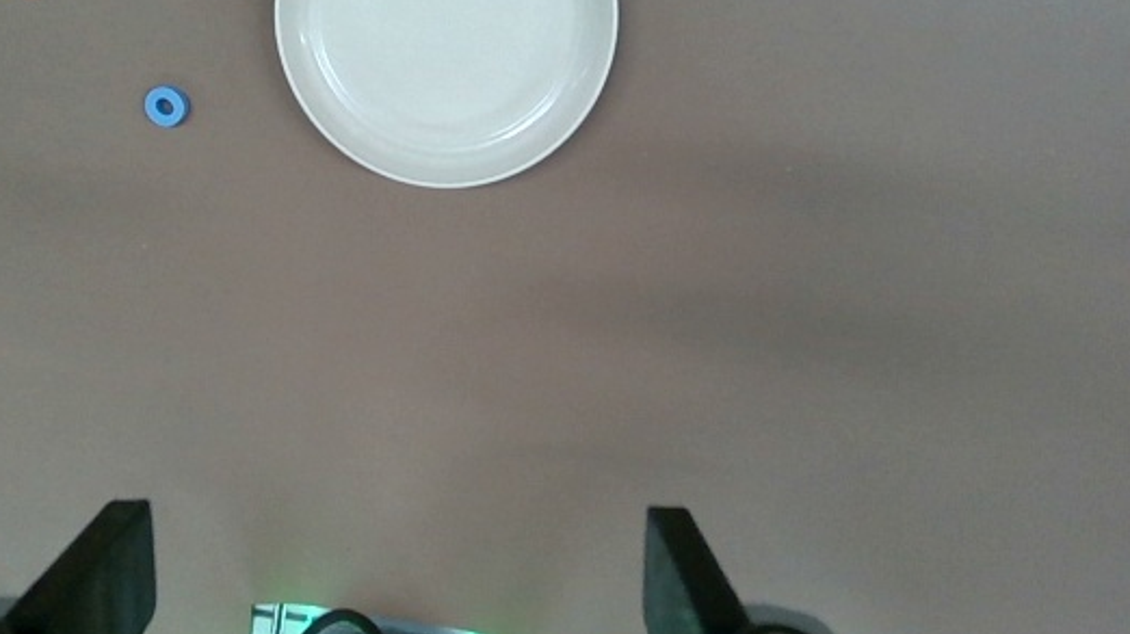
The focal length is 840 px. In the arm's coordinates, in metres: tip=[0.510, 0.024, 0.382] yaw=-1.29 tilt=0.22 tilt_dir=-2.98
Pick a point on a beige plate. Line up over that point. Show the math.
Beige plate: at (447, 11)
Spot straight below the gripper: (454, 114)
Error right in the picture ~ -0.004 m
Error up in the picture ~ 0.063 m
Picture right, in the arm's axes = (cos(yaw), sin(yaw)) = (cos(-1.29), sin(-1.29)) = (0.277, -0.961)
Picture up, in the arm's axes = (-sin(yaw), cos(yaw)) = (0.961, 0.277)
Move = error right * picture right + error up * picture up = -0.004 * (0.277, -0.961) + 0.063 * (0.961, 0.277) = (0.059, 0.021) m
Target = tip + move = (0.510, 0.024) + (0.059, 0.021) = (0.569, 0.045) m
Length of the move = sqrt(0.059**2 + 0.021**2) = 0.063 m
Lined up before moving (within 0.02 m)? 0.063 >= 0.02, so no
